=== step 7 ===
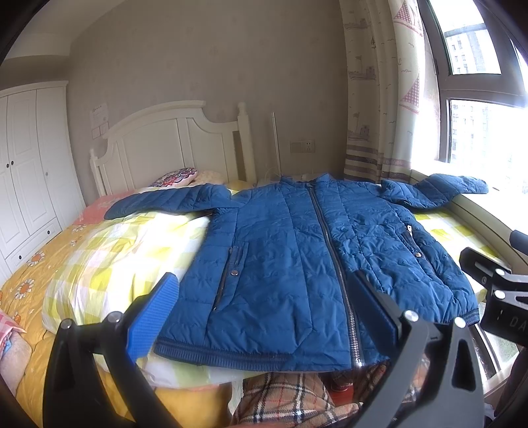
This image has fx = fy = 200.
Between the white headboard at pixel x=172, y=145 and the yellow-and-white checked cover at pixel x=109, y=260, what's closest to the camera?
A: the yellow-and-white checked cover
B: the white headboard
A

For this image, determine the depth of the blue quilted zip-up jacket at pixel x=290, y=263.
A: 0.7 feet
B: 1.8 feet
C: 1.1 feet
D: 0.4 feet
C

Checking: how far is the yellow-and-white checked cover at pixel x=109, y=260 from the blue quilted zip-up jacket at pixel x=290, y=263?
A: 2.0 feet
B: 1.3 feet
B

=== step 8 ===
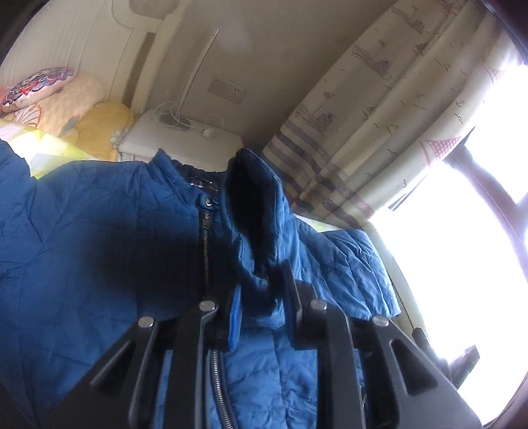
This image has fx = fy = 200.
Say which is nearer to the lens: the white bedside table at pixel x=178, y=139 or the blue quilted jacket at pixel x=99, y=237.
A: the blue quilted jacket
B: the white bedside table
A

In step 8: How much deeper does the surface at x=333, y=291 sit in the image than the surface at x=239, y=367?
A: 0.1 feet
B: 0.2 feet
B

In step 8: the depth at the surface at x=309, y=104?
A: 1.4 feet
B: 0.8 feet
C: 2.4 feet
C

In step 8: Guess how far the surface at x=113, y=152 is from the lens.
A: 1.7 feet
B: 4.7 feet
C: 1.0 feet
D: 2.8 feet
A

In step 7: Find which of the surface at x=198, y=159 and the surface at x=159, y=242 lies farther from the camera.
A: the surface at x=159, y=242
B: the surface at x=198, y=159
B

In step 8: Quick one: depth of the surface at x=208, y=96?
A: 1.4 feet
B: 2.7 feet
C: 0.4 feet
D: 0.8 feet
B

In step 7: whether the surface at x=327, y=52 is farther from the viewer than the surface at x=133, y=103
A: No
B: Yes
A

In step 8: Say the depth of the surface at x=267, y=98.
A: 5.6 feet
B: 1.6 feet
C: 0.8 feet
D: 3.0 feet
D

